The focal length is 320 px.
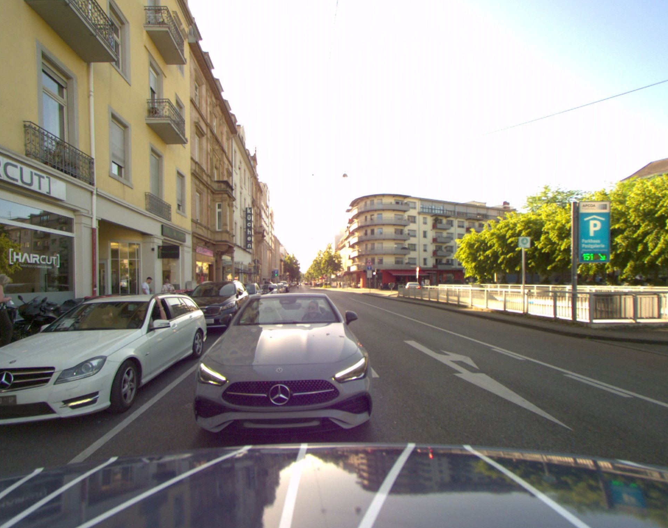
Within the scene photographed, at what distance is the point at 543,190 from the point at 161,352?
50.7 metres

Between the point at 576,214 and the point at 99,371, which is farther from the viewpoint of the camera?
the point at 576,214

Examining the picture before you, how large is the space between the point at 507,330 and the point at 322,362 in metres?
10.3

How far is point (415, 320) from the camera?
1320 centimetres

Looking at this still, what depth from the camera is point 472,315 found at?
1487 centimetres

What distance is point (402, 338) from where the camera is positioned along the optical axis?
9.15 m

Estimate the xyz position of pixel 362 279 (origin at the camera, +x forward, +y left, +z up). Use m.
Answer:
(66.02, -5.35, -3.33)

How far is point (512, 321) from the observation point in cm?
1265

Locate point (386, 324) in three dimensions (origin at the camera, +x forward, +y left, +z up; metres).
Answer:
(12.22, -1.94, -2.32)

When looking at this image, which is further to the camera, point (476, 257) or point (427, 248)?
point (427, 248)

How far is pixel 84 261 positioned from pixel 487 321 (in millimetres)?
14944

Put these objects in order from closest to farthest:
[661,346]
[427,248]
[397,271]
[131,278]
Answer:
[661,346] < [131,278] < [397,271] < [427,248]

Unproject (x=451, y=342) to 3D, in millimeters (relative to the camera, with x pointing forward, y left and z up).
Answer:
(8781, -3119, -2127)

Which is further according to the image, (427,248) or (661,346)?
(427,248)

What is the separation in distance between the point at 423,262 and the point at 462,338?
59.2 meters

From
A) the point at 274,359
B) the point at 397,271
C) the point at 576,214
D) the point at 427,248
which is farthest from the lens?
the point at 427,248

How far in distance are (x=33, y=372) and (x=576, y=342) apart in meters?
12.0

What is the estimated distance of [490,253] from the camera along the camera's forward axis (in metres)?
31.8

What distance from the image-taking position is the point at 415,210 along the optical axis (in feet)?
217

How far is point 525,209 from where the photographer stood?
153ft

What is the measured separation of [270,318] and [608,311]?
10.6m

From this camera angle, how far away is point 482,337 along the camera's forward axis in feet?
31.7

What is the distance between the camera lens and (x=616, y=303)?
408 inches
